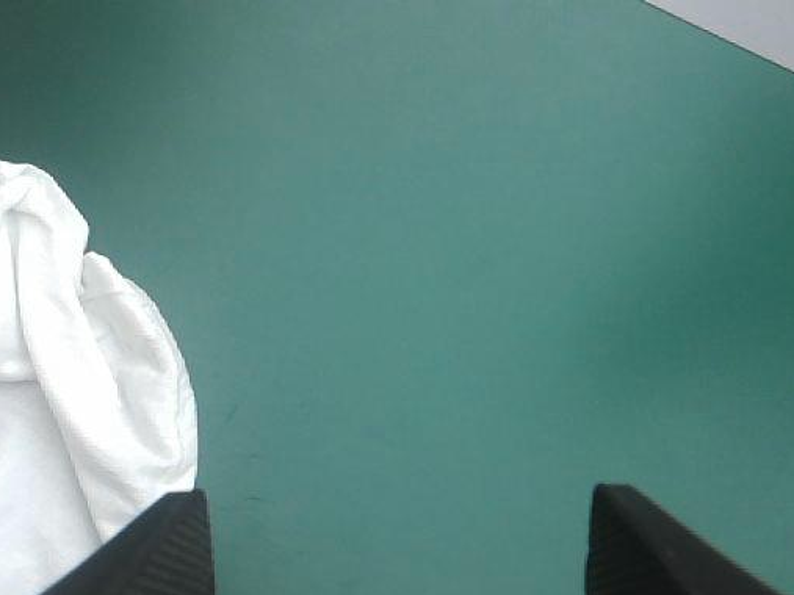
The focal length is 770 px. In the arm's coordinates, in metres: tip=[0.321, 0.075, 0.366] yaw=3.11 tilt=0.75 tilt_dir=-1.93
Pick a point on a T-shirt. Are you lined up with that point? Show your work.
T-shirt: at (27, 360)
Going straight down, the gripper lands at: (214, 590)
Gap right in the picture ≈ -0.097 m
Gap up in the picture ≈ 0.102 m
Picture right, in the arm's axes = (cos(yaw), sin(yaw)) = (cos(3.11), sin(3.11)) = (-1.000, 0.032)
Picture up, in the arm's axes = (-sin(yaw), cos(yaw)) = (-0.032, -1.000)
Move = gap right × picture right + gap up × picture up = -0.097 × (-1.000, 0.032) + 0.102 × (-0.032, -1.000) = (0.094, -0.105) m
Goal = tip + move = (0.321, 0.075) + (0.094, -0.105) = (0.415, -0.030) m
Distance to move = √(0.094² + (-0.105)²) = 0.141 m
Lined up (within 0.02 m)? 0.141 ≥ 0.02, so no
